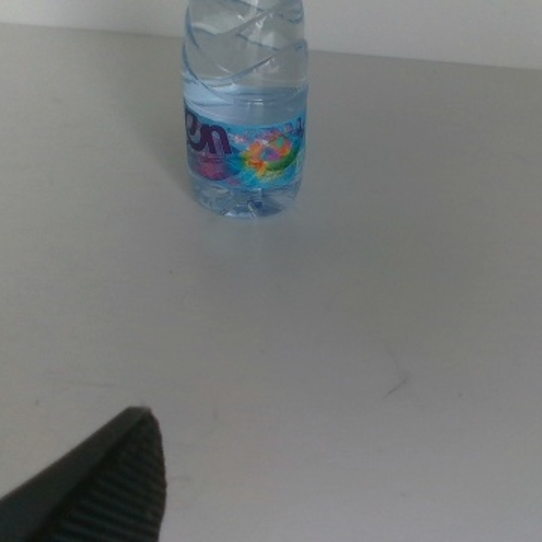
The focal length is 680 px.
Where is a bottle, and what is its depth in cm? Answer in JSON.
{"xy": [244, 45], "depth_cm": 32.3}
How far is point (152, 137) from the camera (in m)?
0.446
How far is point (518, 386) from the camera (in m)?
0.298
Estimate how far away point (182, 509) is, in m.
0.235
